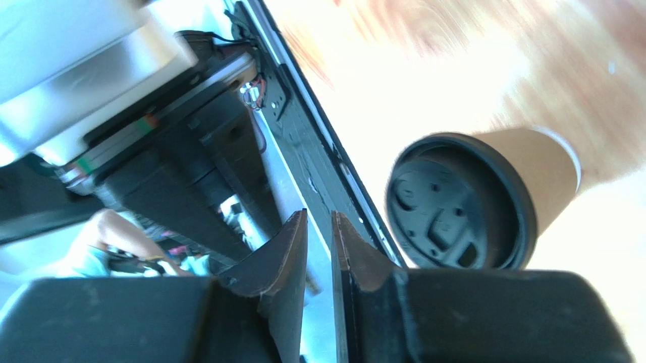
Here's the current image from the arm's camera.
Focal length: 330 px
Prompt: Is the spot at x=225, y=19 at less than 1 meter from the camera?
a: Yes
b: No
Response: a

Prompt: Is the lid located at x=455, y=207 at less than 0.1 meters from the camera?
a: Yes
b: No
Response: b

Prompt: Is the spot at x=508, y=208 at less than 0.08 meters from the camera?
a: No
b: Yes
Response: a

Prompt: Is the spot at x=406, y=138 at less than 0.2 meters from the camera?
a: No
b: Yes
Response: a

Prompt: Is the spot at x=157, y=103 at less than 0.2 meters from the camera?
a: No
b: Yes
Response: b

